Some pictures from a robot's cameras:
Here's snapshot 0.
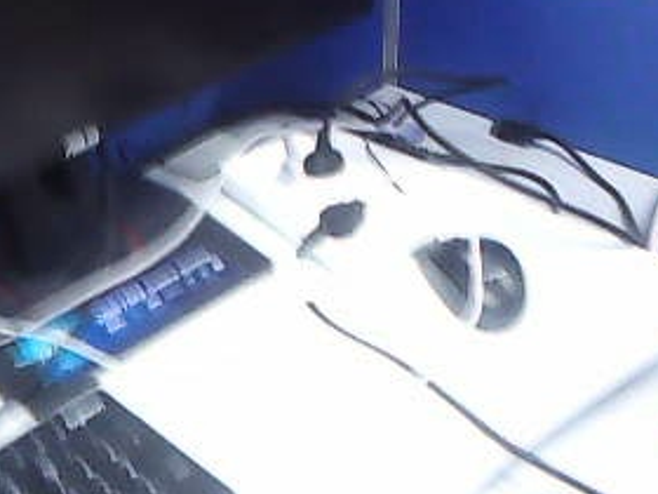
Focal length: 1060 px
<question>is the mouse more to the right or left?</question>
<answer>right</answer>
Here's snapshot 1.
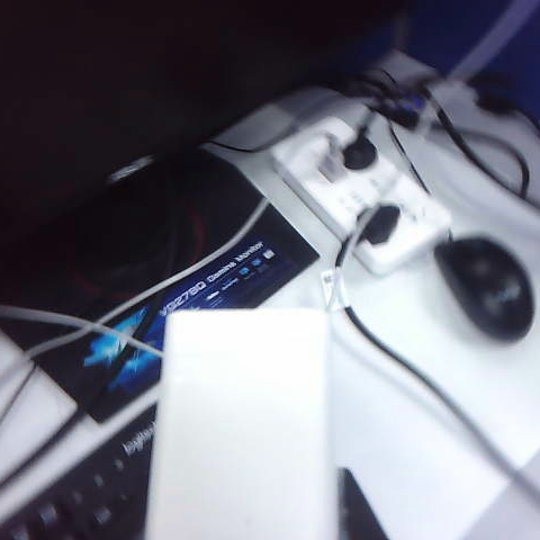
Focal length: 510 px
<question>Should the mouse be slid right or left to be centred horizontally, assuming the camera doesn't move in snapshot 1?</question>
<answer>left</answer>
